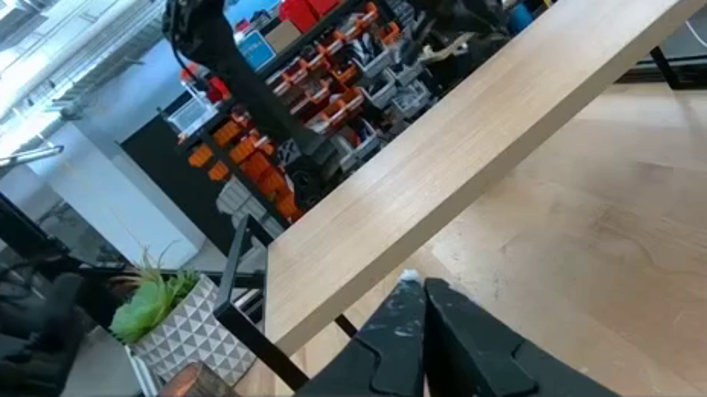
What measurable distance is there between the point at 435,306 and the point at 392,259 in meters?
0.169

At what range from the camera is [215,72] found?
70.5 cm

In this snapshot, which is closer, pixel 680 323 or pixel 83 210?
pixel 680 323

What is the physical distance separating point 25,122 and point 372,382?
15.101ft

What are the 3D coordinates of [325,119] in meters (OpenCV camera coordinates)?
(-0.136, -0.388, 2.441)

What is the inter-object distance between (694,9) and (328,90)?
222.1 centimetres

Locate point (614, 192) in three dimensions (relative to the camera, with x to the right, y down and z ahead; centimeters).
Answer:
(22.7, -0.5, 41.7)

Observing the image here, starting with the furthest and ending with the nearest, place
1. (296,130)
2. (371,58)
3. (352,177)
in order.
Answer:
(371,58)
(296,130)
(352,177)

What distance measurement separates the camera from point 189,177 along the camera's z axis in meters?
3.907

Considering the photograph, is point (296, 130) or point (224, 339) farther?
point (296, 130)

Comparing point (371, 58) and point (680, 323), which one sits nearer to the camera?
point (680, 323)

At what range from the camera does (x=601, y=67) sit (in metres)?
0.254

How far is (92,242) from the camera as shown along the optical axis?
13.200 ft

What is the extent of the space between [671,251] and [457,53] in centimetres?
215.5

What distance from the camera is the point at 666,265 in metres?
0.314

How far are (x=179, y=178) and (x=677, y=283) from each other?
12.943ft

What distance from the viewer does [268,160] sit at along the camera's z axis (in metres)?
2.632

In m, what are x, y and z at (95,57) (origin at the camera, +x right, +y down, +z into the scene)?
(-1.961, -1.076, 3.823)

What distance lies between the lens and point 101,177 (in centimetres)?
399.4

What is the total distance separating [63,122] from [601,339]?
4.384 metres

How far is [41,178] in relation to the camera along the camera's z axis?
3946mm

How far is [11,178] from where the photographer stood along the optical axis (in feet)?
12.859

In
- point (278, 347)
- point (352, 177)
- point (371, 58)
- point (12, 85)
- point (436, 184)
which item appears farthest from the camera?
point (12, 85)
